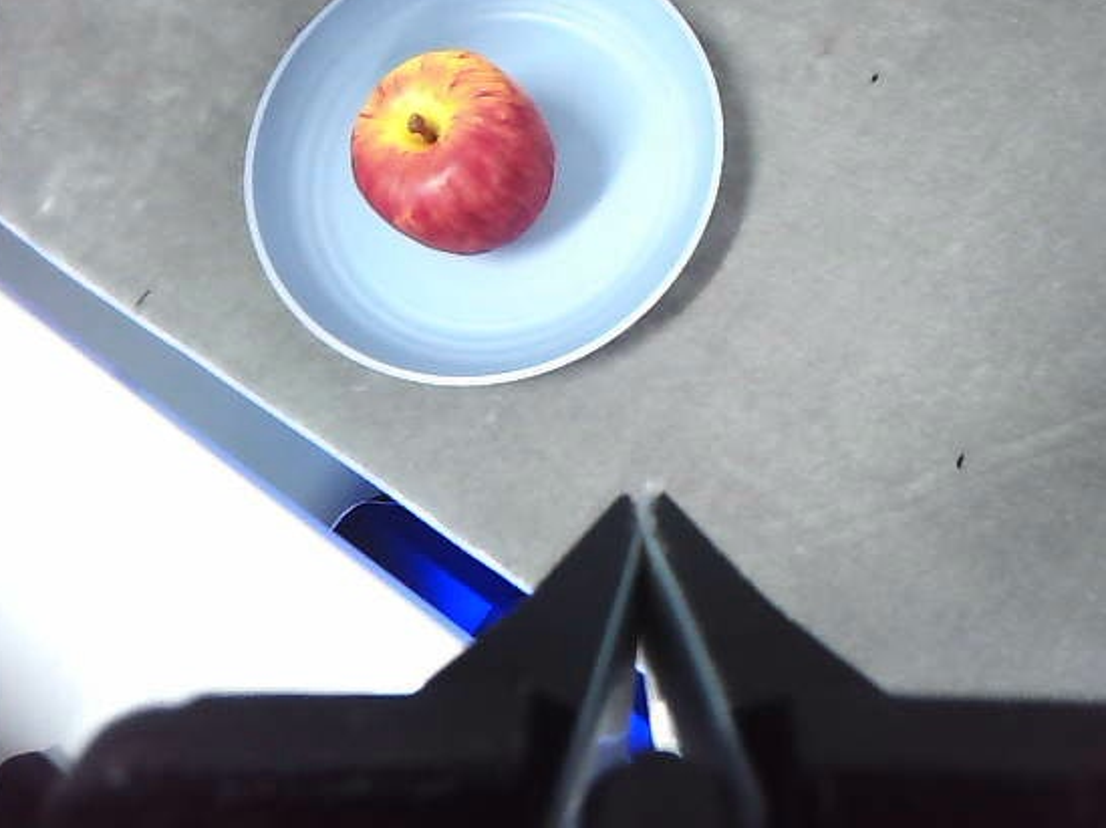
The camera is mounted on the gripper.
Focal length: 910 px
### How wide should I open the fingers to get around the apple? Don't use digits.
Three inches

